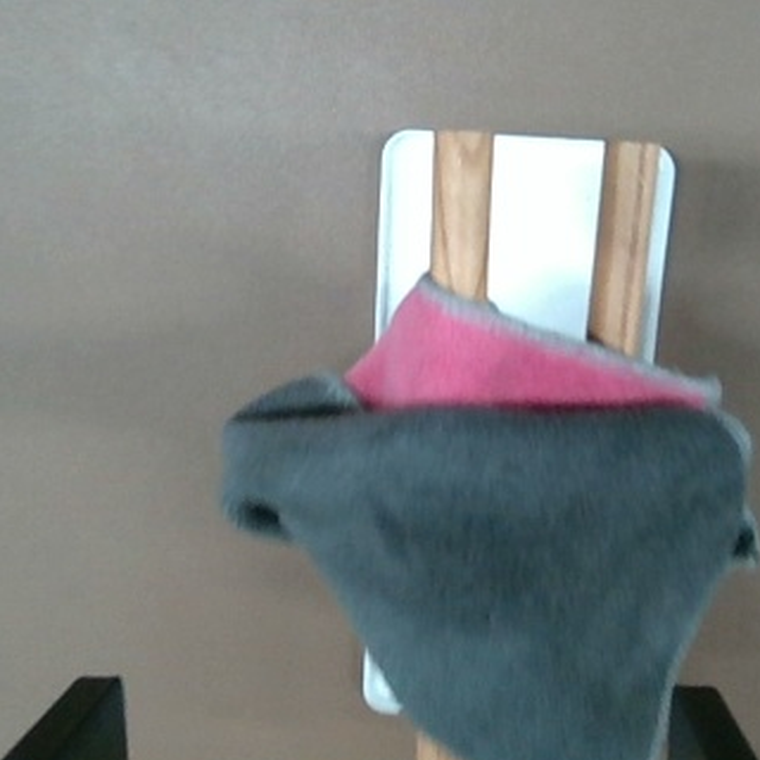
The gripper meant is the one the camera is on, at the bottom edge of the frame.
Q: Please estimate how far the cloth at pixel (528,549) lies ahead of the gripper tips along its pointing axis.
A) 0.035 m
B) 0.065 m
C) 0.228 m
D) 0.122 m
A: B) 0.065 m
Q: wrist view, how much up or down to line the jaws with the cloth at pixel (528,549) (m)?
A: up 0.017 m
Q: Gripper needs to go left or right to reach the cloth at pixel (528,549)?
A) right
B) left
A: A) right
